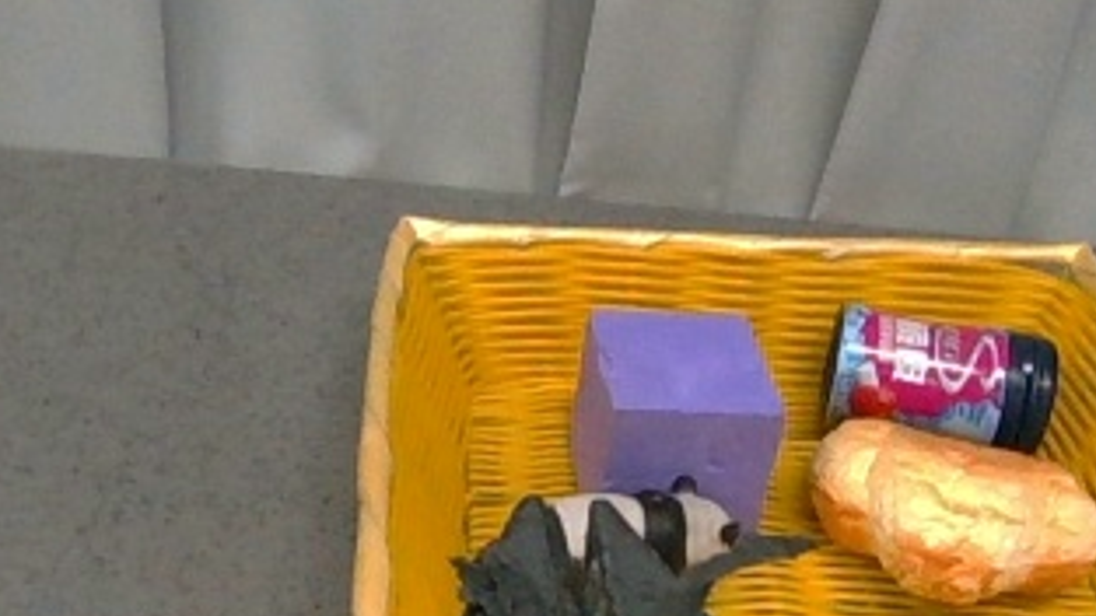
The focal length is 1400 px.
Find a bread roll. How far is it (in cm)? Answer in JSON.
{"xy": [964, 523], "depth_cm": 44.4}
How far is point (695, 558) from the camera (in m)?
0.45
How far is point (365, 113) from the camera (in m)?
0.70
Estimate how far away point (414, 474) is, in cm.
45.7
